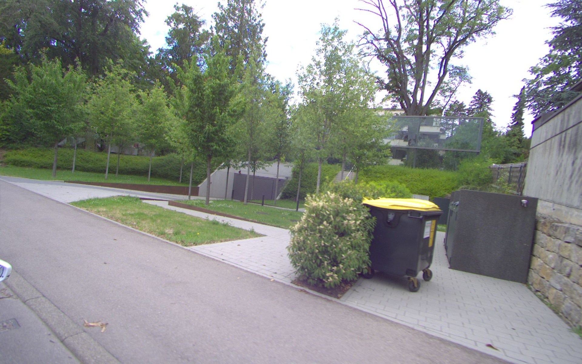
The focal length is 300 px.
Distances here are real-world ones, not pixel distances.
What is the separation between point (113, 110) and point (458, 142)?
3177cm

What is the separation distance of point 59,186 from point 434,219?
1615cm

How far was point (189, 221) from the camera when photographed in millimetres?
8398

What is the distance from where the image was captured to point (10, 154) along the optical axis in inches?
843

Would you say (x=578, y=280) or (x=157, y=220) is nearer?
(x=578, y=280)

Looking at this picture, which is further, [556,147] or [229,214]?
[229,214]

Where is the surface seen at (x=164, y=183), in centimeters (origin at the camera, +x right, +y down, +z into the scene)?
(-1046, -54, 2450)

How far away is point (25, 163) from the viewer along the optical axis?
2107cm

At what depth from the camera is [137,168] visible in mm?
27532

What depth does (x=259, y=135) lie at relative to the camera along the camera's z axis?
1398 cm

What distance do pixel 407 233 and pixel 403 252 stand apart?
28 centimetres

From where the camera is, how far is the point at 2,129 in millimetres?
21055

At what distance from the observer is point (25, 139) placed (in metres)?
22.9

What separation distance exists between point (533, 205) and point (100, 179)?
23.6 meters

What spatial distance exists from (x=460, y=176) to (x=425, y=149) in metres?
5.59

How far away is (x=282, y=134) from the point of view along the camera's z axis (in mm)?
16728

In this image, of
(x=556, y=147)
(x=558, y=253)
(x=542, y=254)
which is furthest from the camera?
(x=556, y=147)

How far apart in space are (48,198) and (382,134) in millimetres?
13549

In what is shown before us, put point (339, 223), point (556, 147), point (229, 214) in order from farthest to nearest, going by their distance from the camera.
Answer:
point (229, 214)
point (556, 147)
point (339, 223)

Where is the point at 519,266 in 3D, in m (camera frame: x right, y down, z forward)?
(4.42, 1.43, 5.83)

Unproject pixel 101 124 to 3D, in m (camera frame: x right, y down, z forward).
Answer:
(-11.59, -3.83, 18.17)

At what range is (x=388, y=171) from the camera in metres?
21.1
